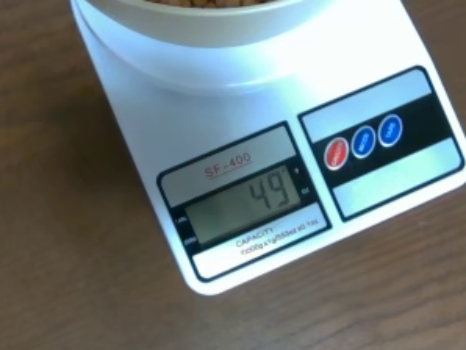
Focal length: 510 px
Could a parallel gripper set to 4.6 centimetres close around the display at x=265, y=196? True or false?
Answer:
True
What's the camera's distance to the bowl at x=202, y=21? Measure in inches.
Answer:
6.6 inches
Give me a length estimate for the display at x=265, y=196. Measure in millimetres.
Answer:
51 millimetres
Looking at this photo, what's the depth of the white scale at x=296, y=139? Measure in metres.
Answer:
0.243 metres
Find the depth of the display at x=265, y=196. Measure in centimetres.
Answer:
24.1 centimetres
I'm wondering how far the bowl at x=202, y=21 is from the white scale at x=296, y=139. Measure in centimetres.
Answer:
9.1 centimetres
